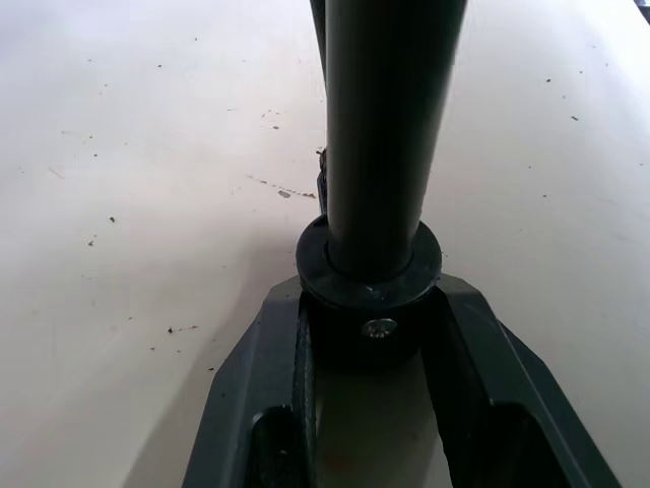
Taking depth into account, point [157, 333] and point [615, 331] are 4.8 in apart.
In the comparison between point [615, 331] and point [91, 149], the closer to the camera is point [615, 331].
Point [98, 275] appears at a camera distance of 4.5 in.
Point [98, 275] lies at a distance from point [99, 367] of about 1.1 in.
